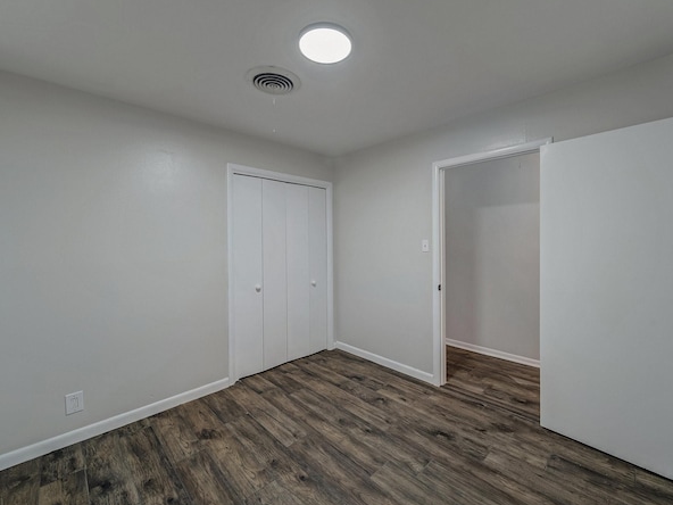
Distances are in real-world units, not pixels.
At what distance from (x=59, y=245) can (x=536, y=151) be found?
3436mm

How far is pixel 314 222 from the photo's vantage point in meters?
3.50

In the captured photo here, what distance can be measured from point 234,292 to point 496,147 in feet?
8.69

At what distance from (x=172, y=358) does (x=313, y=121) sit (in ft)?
7.65

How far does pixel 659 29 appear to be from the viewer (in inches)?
54.3

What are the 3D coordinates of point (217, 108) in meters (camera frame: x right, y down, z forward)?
(-0.93, -1.14, 2.28)

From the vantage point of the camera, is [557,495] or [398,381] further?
[398,381]

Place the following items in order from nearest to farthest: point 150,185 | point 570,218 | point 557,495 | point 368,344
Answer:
point 557,495, point 570,218, point 150,185, point 368,344

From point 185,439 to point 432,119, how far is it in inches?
122

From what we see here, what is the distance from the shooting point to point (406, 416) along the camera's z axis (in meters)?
2.24

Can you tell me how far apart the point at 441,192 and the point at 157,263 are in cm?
251

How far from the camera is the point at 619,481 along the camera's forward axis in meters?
1.56

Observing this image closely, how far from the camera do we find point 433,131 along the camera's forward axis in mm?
2640

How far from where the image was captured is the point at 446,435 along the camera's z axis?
6.60ft

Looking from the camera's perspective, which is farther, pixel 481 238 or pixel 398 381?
pixel 481 238

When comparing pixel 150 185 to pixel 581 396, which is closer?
pixel 581 396

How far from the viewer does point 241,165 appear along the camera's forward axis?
2810mm

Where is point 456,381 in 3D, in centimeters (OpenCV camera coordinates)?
(116, 124, 278)

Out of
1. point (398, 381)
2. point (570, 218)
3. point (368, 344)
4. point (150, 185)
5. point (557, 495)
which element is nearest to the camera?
point (557, 495)

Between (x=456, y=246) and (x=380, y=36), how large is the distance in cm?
286

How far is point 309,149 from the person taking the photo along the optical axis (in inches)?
131

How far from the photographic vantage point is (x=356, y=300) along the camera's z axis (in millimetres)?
3467

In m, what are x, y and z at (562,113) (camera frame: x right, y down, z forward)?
(1.59, -0.98, 1.95)
